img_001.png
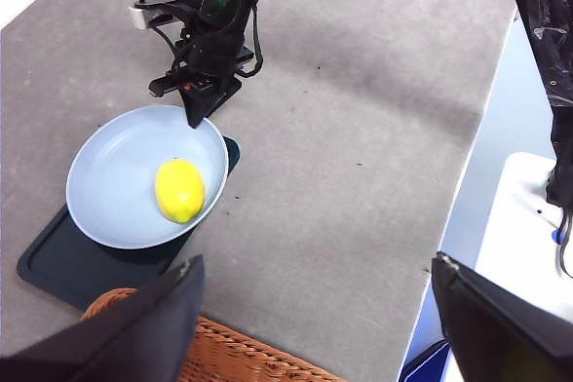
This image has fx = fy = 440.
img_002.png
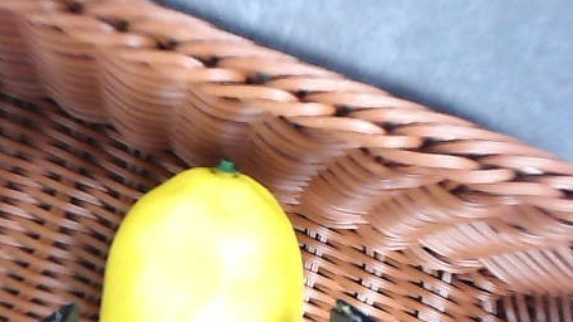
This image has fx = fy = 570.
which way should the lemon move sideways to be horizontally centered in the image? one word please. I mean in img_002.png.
right
